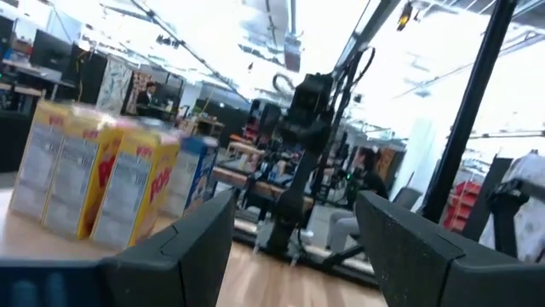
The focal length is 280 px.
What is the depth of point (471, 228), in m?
3.216
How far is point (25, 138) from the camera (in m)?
2.859
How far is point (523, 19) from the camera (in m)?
3.043
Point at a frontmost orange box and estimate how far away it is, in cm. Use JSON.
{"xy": [133, 200], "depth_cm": 27.6}
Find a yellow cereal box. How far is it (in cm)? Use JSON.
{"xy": [94, 135], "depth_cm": 27.3}
